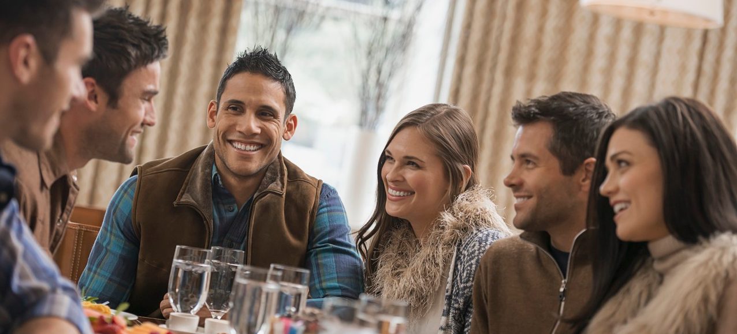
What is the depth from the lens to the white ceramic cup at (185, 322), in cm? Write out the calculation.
Edges: (166, 320), (198, 325)
Real span across the line of sight ~ 5.1 cm
Span in pixels = sqrt((198 - 166)**2 + (325 - 320)**2) = 32 px
Focal length ~ 1730 px
Depth = focal length * real span / span in pixels = 1730 * 5.1 / 32 = 275.7 cm
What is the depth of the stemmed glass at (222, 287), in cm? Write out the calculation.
Edges: (227, 248), (220, 319)
Real span across the line of sight ~ 11.8 cm
Span in pixels = sqrt((227 - 220)**2 + (319 - 248)**2) = 71 px
Depth = focal length * real span / span in pixels = 1730 * 11.8 / 71 = 287.5 cm
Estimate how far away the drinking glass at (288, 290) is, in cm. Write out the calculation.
Edges: (289, 266), (290, 316)
Real span across the line of sight ~ 7.7 cm
Span in pixels = sqrt((290 - 289)**2 + (316 - 266)**2) = 50 px
Depth = focal length * real span / span in pixels = 1730 * 7.7 / 50 = 266.4 cm
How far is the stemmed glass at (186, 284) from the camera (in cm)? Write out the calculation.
Edges: (195, 247), (184, 313)
Real span across the line of sight ~ 10.8 cm
Span in pixels = sqrt((195 - 184)**2 + (313 - 247)**2) = 67 px
Depth = focal length * real span / span in pixels = 1730 * 10.8 / 67 = 278.9 cm
